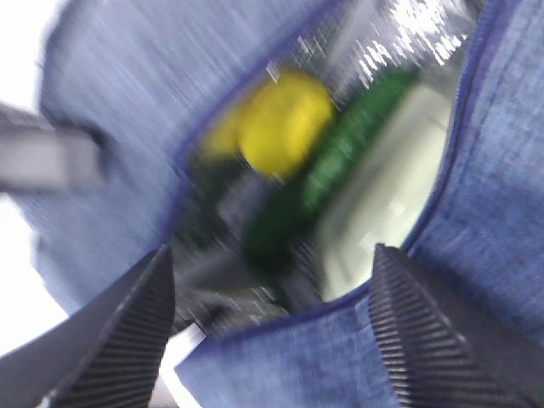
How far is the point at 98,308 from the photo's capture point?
85 mm

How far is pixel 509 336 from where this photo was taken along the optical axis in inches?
2.97

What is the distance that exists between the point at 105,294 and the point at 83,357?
0.92 inches

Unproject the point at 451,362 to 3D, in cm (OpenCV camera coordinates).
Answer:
(3.1, 3.0, 7.3)

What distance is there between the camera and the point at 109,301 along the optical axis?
3.47 inches

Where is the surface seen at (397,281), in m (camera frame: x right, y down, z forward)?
(0.029, 0.022, 0.100)

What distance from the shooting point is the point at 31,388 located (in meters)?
0.06

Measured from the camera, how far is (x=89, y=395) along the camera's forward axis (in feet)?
0.23

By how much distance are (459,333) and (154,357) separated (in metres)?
0.07

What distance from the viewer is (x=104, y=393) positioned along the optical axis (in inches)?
2.96

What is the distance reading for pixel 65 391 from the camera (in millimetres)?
61

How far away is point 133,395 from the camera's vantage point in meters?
0.09

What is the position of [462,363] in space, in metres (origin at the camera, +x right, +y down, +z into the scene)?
(0.031, 0.029, 0.069)

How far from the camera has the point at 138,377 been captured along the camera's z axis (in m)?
0.09
